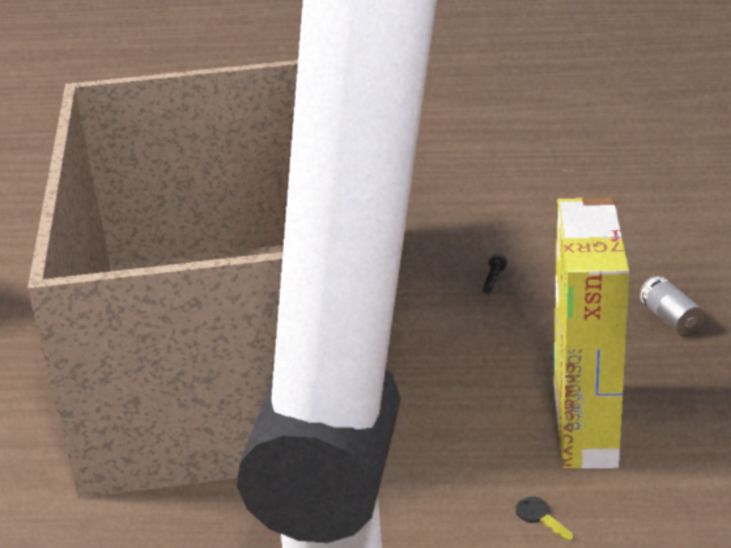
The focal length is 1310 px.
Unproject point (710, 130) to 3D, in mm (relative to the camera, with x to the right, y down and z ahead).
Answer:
(338, -141, 1275)

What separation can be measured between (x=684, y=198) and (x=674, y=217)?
0.037 metres

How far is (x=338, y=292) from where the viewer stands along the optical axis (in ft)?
1.920

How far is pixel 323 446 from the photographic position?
2.039 ft

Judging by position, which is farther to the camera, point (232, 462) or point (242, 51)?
point (242, 51)

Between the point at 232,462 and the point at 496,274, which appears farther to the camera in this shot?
the point at 496,274

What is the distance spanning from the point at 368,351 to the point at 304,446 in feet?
0.187

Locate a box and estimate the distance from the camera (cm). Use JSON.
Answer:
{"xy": [590, 331], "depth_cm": 81.6}

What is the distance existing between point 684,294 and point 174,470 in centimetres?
40.8

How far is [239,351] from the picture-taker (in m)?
0.836

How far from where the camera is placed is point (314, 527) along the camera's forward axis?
25.67 inches

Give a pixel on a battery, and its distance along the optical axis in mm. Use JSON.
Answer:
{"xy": [671, 306], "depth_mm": 990}

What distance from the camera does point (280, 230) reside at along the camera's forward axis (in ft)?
3.708

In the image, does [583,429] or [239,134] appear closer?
[583,429]

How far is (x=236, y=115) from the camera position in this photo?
1.067m

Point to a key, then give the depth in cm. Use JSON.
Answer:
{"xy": [540, 514], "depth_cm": 83.9}

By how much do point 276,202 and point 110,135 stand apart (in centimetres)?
15.0

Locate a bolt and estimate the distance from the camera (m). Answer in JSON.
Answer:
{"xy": [496, 268], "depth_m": 1.071}

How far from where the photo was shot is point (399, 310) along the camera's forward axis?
104.8cm

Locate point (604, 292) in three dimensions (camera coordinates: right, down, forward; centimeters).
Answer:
(14.6, 1.1, 79.9)

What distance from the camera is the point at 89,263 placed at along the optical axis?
100.8 cm
